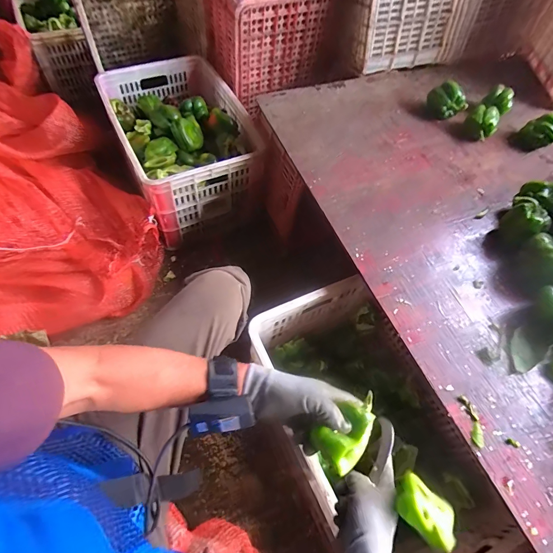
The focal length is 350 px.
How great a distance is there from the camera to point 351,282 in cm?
74.7

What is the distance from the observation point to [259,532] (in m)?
0.73

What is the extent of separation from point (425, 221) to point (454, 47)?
27.63 inches

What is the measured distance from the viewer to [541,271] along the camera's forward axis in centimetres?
66.8

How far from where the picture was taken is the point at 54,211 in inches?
35.50

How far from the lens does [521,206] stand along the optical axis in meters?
0.72

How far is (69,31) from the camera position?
1308 millimetres

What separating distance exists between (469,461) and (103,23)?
1.84 metres

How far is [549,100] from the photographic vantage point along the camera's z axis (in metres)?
1.05

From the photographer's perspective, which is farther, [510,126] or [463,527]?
[510,126]

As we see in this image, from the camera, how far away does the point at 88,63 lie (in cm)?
149.0

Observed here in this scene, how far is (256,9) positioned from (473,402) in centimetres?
106.3

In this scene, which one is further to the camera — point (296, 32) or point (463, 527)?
point (296, 32)

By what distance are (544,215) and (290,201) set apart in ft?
1.96

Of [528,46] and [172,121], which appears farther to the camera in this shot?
[528,46]

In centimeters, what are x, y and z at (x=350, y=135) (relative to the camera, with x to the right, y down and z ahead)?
(18.7, -36.0, 90.5)

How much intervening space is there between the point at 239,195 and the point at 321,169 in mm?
274

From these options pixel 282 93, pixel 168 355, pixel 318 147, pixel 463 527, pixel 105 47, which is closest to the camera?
pixel 168 355

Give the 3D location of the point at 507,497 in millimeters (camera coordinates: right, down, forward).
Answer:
(328, 315, 498)

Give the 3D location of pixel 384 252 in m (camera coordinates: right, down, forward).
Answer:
(0.220, -0.049, 0.717)

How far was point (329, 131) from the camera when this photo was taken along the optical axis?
2.991 feet

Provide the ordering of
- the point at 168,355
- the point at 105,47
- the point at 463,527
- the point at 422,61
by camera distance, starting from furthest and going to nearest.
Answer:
the point at 105,47
the point at 422,61
the point at 463,527
the point at 168,355

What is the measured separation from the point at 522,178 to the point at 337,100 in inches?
20.06
